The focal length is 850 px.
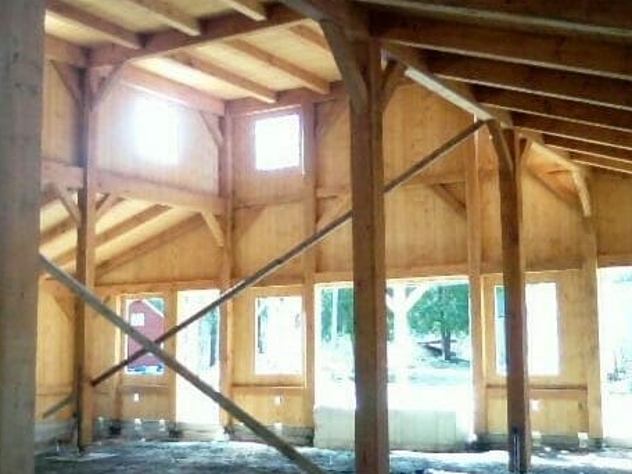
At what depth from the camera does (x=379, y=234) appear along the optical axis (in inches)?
251

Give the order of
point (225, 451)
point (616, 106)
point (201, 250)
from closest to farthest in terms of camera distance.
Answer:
point (616, 106), point (225, 451), point (201, 250)

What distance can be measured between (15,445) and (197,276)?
11.3 meters

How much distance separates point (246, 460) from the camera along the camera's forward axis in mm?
10630

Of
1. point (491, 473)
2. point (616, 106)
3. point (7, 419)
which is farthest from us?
point (491, 473)

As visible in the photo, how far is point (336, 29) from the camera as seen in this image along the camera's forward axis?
6.13 m

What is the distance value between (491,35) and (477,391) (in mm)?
6766

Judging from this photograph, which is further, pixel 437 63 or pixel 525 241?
pixel 525 241

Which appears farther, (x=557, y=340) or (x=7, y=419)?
(x=557, y=340)

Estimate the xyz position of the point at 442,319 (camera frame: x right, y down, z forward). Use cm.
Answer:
(370, 241, 2513)

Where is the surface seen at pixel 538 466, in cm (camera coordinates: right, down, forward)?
(250, 258, 972)

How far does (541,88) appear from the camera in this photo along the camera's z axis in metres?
7.06

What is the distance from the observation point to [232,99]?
45.9ft

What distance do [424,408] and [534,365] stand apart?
64.1 inches

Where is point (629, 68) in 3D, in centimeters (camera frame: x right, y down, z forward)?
(210, -113, 582)

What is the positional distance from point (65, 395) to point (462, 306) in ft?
45.8

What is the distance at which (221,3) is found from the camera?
31.3 ft

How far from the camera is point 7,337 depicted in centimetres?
303

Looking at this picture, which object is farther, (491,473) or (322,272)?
(322,272)

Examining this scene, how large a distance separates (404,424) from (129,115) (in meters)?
5.91

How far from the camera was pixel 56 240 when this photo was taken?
12.7m

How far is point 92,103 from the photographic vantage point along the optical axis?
448 inches

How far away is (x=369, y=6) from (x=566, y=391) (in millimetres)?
7041
